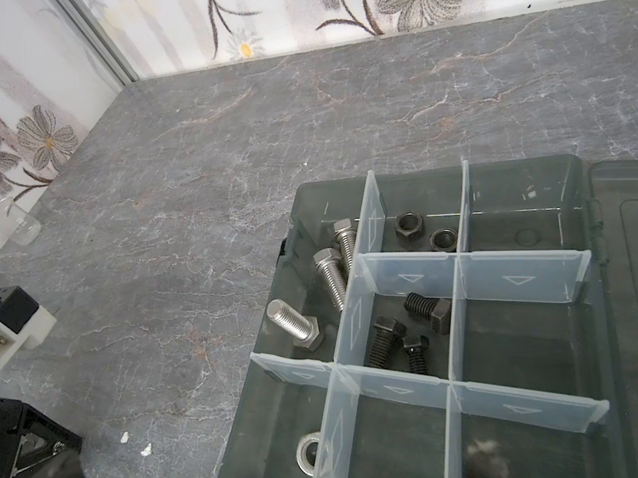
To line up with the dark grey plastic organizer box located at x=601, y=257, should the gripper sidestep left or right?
Right

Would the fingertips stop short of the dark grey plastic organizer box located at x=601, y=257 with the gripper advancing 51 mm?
Yep

